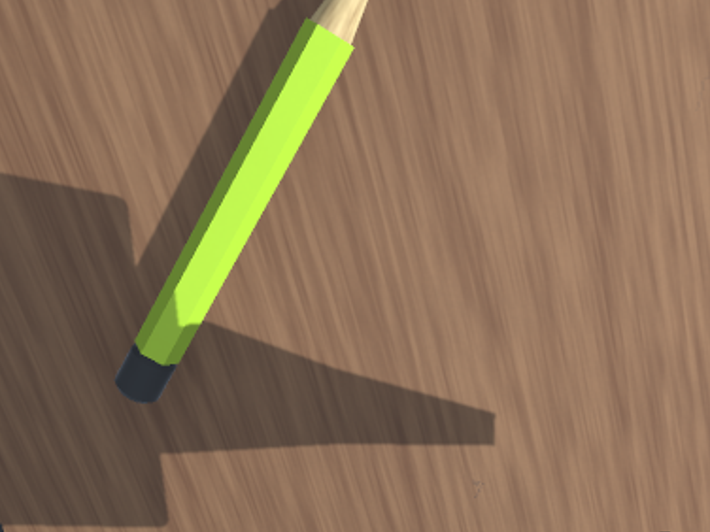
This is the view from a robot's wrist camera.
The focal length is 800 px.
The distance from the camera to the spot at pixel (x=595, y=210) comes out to 13.1 centimetres.
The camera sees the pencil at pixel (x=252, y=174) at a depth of 12.1 centimetres.
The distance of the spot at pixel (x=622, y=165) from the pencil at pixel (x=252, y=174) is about 5.8 centimetres.
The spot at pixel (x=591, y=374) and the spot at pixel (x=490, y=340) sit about 1.9 centimetres from each other.
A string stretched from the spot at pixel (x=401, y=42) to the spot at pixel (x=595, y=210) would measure 4.1 centimetres.
